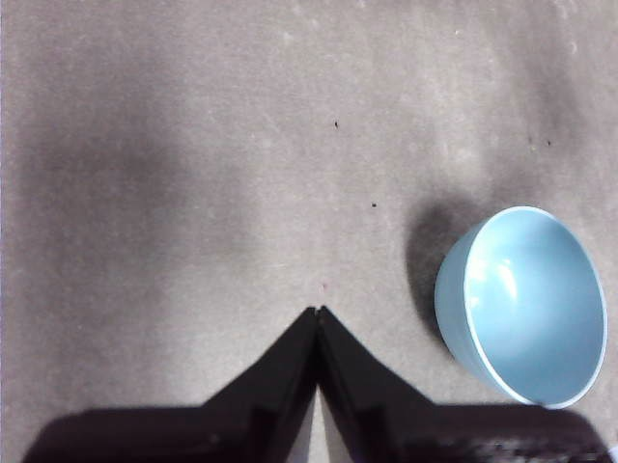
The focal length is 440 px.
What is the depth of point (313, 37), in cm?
30.4
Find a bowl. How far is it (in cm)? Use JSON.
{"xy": [525, 305], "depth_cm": 31.7}
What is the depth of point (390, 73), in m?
0.326
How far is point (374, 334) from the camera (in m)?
0.273
